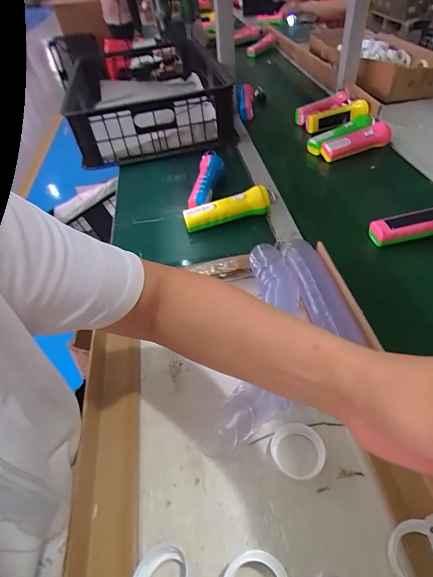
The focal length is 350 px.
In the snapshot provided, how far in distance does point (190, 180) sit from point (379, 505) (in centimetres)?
72.5

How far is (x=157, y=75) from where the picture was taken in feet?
4.287

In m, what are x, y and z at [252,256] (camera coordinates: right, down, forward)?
(0.057, -0.050, 0.550)

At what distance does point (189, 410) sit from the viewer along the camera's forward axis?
41.3cm

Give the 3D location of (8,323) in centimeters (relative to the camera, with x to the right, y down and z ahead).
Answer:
(-13.6, 2.3, 22.8)

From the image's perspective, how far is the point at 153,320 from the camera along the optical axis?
1.046 feet

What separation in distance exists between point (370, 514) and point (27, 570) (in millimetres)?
281

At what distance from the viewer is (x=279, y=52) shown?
1.507 m

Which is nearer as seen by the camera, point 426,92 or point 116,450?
point 116,450

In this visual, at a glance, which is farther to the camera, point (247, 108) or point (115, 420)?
point (247, 108)

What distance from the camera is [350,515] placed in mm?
318

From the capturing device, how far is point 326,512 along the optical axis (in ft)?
1.065

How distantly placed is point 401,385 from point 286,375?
77 mm

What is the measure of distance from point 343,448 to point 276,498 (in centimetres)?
8.5

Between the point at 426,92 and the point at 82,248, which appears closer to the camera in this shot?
the point at 82,248

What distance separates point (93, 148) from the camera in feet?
2.753

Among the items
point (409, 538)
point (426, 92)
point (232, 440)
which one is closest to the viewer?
point (409, 538)

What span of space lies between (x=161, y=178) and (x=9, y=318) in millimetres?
692

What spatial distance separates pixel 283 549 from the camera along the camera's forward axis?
310 millimetres

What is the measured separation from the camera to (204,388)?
429 mm

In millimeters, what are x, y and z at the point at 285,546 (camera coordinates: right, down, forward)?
(61, 231, 312)

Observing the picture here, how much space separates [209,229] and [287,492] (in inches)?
17.96

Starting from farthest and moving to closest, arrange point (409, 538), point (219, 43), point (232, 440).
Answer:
point (219, 43) → point (232, 440) → point (409, 538)
